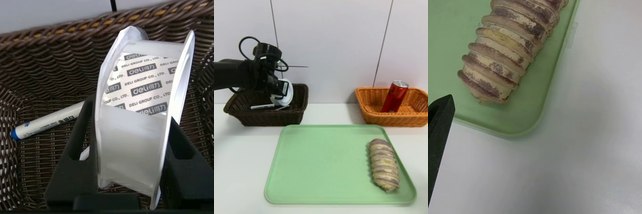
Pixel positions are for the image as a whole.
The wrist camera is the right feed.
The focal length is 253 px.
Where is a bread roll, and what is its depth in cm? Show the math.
Position in the image: (514, 38)
Edge pixels: (485, 15), (540, 50)
Size in the image = sqrt((540 - 485)^2 + (50 - 15)^2) = 65 px
Physical size ≈ 6.4 cm
Depth = focal length * physical size / size in the image = 253 * 6.4 / 65 = 24.9 cm
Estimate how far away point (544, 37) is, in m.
0.26
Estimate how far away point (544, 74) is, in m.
0.27
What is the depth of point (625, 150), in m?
0.24
